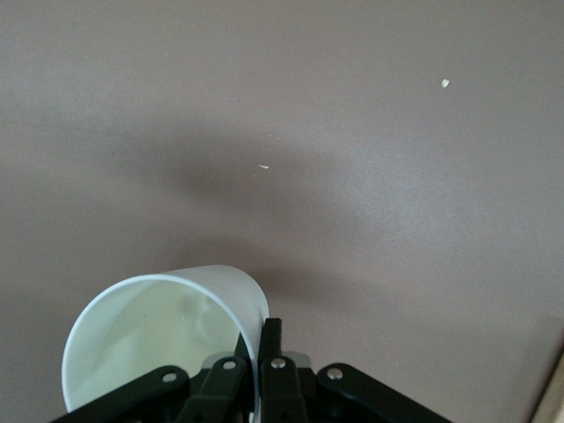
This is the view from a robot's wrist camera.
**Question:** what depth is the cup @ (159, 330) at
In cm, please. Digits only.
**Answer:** 18.9

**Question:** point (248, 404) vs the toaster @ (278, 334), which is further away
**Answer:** can't see any toaster

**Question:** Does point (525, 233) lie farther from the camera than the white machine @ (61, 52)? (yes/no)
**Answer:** no white machine in this image

